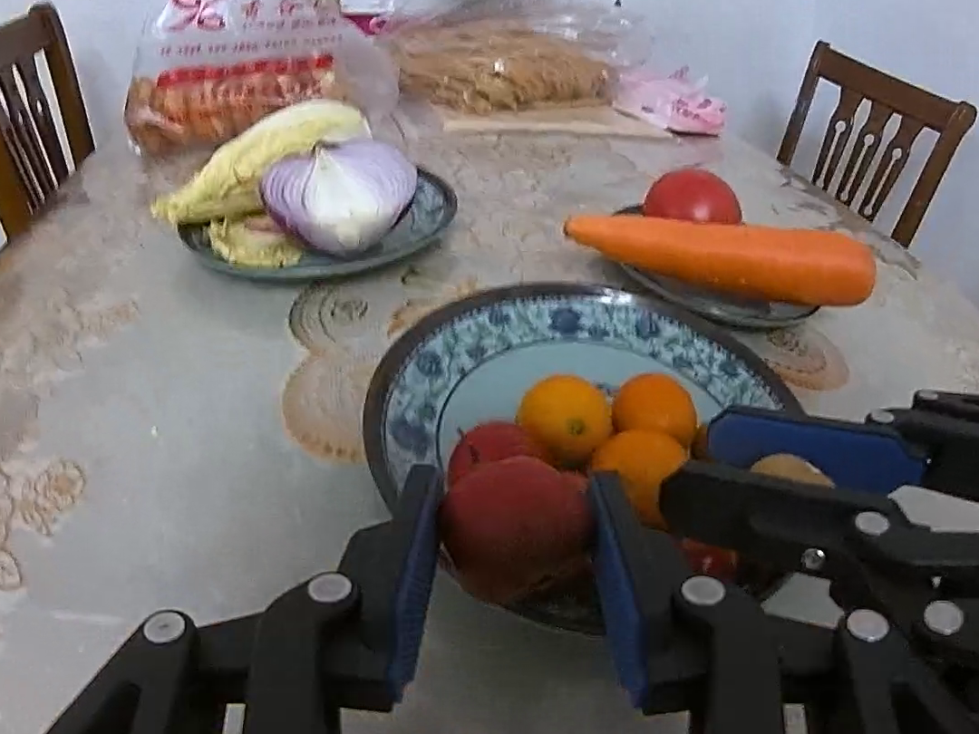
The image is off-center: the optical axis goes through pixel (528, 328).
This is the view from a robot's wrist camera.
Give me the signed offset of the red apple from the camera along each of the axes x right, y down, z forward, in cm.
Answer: (0.1, 3.5, 9.9)
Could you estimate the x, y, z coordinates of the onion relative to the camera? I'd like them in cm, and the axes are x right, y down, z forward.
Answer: (-8.9, -7.7, 27.4)
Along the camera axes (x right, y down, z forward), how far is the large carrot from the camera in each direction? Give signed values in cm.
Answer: (11.2, -4.4, 27.4)
